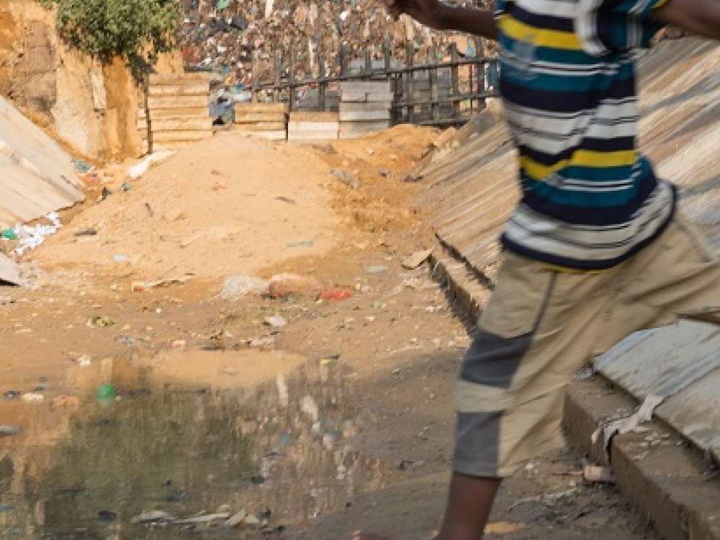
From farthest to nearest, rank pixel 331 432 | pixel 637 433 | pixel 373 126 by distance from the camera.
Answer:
pixel 373 126, pixel 331 432, pixel 637 433

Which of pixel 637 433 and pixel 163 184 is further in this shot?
pixel 163 184

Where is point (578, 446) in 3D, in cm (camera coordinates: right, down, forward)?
(62, 50, 416)

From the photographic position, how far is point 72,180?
45.9 ft

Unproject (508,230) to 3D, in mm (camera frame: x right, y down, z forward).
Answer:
(254, -68, 2488)

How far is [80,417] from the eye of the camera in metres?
5.54

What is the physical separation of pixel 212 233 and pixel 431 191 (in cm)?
270

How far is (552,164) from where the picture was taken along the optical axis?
2393 mm

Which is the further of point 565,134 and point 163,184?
point 163,184

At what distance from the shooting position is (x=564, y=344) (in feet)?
8.24

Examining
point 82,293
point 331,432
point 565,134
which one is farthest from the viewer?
point 82,293

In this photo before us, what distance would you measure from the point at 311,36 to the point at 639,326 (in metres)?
21.6

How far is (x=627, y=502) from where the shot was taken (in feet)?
11.7

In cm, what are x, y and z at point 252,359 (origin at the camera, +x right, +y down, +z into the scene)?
(-51, 43, 685)

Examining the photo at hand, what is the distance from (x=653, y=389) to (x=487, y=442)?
1586mm

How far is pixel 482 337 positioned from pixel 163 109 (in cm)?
1506

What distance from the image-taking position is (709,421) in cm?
346

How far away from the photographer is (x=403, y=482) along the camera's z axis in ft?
13.8

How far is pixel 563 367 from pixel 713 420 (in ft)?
3.43

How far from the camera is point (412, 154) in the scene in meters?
16.5

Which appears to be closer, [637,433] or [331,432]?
[637,433]

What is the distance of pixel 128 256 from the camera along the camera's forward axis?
10190mm

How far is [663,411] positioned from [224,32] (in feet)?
68.3
